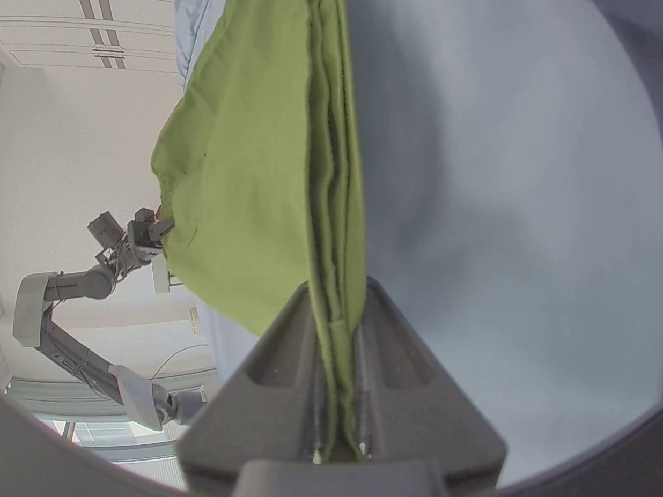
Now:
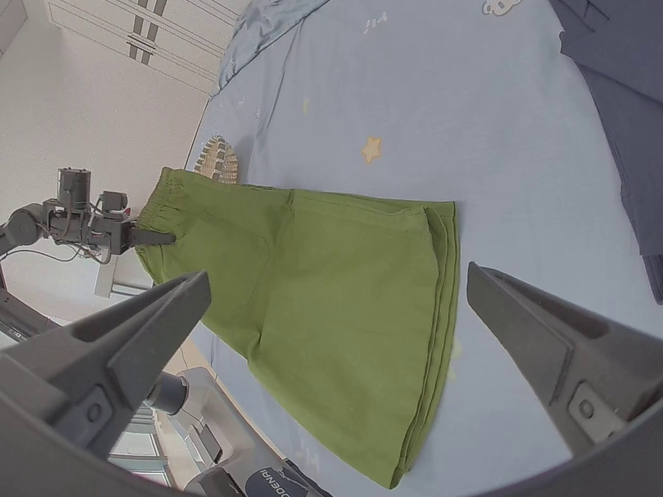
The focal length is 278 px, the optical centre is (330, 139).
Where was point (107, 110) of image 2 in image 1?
[105, 124]
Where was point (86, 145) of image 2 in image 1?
[102, 157]
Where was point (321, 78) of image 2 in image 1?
hidden
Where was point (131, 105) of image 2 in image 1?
[126, 111]
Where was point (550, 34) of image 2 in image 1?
out of view
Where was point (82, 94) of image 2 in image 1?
[78, 118]
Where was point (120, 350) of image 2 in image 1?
on the gripper
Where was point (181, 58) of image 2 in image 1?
[152, 51]
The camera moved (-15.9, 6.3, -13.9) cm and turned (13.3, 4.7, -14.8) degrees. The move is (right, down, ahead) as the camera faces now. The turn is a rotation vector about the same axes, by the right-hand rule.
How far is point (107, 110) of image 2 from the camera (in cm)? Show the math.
Same point in image 1: (105, 124)
Lens distortion: too large to triangulate
Estimated depth ≈ 232.9 cm
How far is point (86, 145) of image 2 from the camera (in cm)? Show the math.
Same point in image 1: (102, 157)
Lens distortion: too large to triangulate
Estimated depth ≈ 231.2 cm
